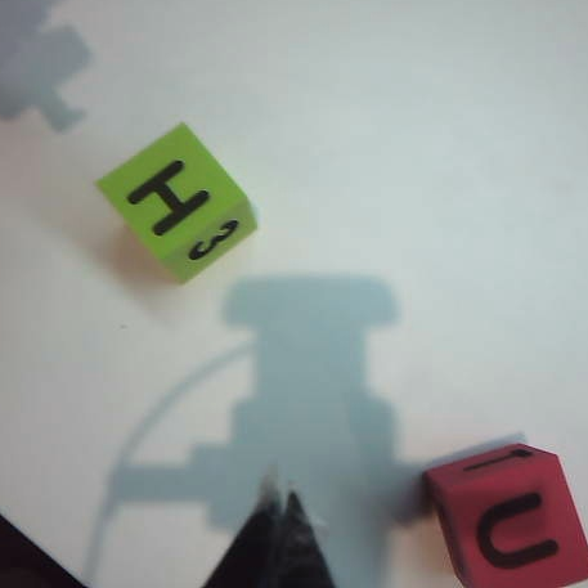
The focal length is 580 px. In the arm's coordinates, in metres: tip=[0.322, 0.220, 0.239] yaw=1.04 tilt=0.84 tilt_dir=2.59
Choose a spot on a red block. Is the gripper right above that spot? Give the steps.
Red block: at (511, 524)
Where the gripper would land: (312, 466)
Offset right in the picture ~ 0.083 m
Offset up in the picture ~ -0.019 m
Picture right, in the arm's axes = (cos(yaw), sin(yaw)) = (cos(1.04), sin(1.04)) = (0.506, 0.862)
Picture up, in the arm's axes = (-sin(yaw), cos(yaw)) = (-0.862, 0.506)
Move = offset right * picture right + offset up * picture up = 0.083 * (0.506, 0.862) + (-0.019) * (-0.862, 0.506) = (0.058, 0.062) m
Target = tip + move = (0.322, 0.220) + (0.058, 0.062) = (0.380, 0.282) m
Length of the move = sqrt(0.058**2 + 0.062**2) = 0.085 m
Lined up (within 0.02 m)? 0.085 >= 0.02, so no
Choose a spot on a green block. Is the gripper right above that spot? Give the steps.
Green block: at (179, 201)
Where the gripper would land: (312, 466)
Offset right in the picture ~ -0.065 m
Offset up in the picture ~ 0.118 m
Picture right, in the arm's axes = (cos(yaw), sin(yaw)) = (cos(1.04), sin(1.04)) = (0.506, 0.862)
Picture up, in the arm's axes = (-sin(yaw), cos(yaw)) = (-0.862, 0.506)
Move = offset right * picture right + offset up * picture up = -0.065 * (0.506, 0.862) + 0.118 * (-0.862, 0.506) = (-0.135, 0.004) m
Target = tip + move = (0.322, 0.220) + (-0.135, 0.004) = (0.187, 0.224) m
Length of the move = sqrt((-0.135)**2 + 0.004**2) = 0.135 m
Lined up (within 0.02 m)? 0.135 >= 0.02, so no
